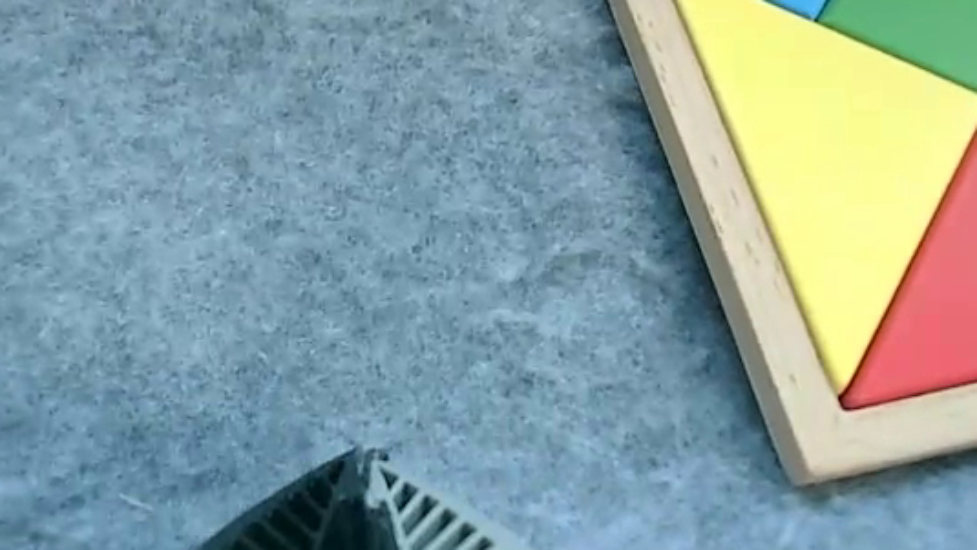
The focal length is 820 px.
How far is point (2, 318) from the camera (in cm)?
16.0
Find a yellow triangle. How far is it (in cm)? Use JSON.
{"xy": [850, 137], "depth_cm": 15.7}
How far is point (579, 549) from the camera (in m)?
0.147
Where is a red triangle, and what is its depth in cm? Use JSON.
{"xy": [935, 342], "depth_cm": 14.6}
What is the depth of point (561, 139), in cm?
16.8
